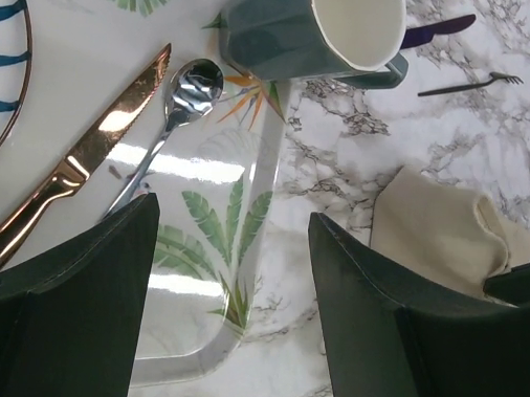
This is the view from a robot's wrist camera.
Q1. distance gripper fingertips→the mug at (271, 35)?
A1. 0.140 metres, roughly.

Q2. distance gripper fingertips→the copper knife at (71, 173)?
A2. 0.144 metres, roughly.

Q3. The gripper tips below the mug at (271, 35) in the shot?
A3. Yes.

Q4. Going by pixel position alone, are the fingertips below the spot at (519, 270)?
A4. No.

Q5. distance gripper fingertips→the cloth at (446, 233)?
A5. 0.278 metres, roughly.

